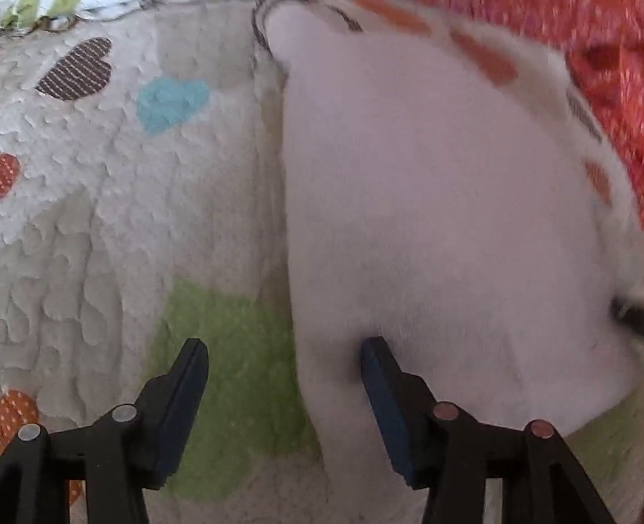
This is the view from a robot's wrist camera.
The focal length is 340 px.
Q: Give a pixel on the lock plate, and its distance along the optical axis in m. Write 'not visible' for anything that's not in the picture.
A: not visible
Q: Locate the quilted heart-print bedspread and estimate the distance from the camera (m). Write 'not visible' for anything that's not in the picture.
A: [28, 239], 0.134 meters
